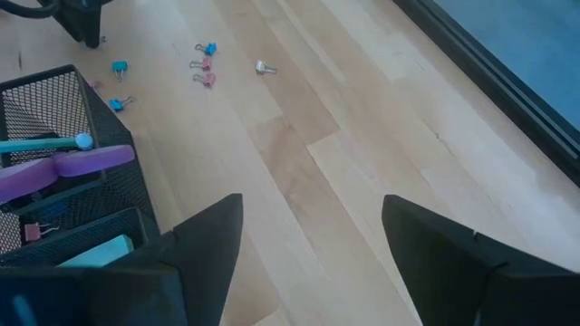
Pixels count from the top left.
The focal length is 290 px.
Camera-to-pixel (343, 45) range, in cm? 38.2 cm.
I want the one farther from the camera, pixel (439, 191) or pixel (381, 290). Pixel (439, 191).
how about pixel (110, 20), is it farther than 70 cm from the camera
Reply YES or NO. NO.
